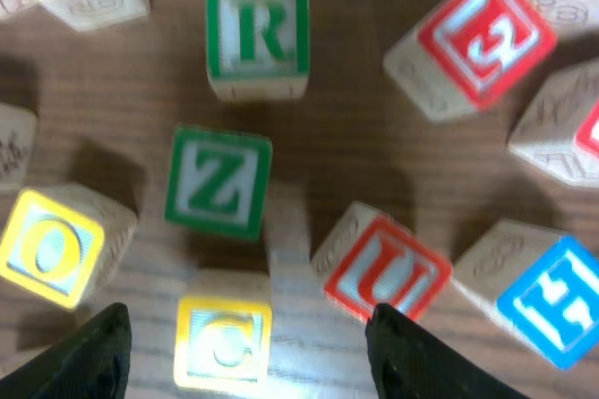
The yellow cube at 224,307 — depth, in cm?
11.3 cm.

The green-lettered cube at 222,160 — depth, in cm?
10.9 cm.

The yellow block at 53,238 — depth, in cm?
11.3 cm.

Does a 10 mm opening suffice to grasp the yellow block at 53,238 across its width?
No.

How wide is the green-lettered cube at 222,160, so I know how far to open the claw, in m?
0.028 m.

